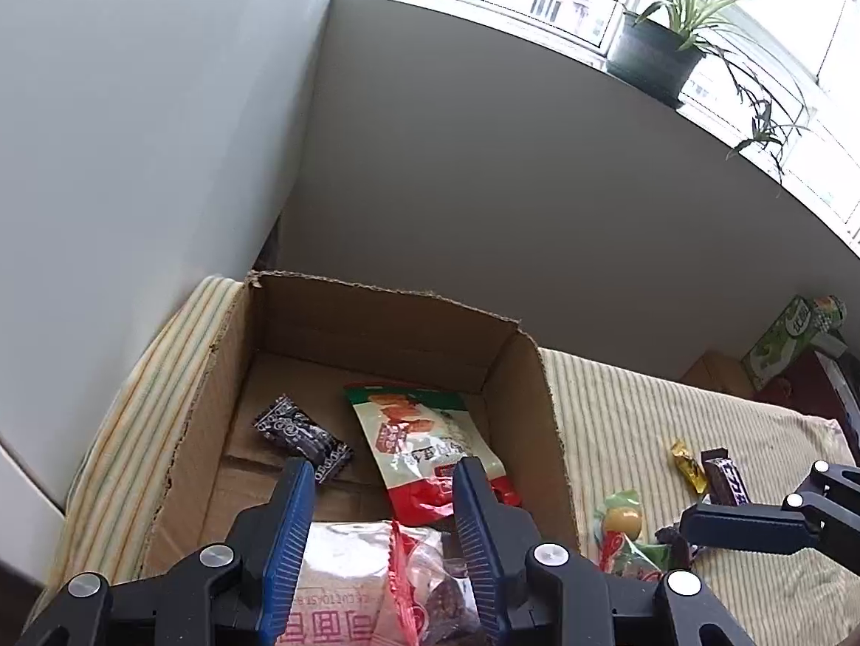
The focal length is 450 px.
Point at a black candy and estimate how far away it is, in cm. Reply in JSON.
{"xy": [303, 438], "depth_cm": 22.9}
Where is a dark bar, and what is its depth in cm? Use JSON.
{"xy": [728, 479], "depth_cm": 27.4}
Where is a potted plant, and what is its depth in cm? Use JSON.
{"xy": [658, 52], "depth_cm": 47.9}
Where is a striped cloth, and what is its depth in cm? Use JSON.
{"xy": [650, 423], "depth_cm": 31.9}
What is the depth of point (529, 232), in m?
0.725
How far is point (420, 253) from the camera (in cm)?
77.7
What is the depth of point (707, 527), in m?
0.128
